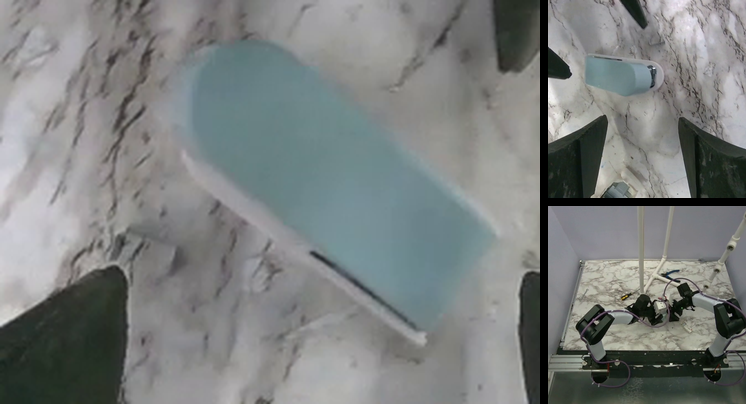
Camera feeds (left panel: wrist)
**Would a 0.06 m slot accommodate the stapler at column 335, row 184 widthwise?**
Yes.

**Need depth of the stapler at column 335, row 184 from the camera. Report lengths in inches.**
About 5.6 in.

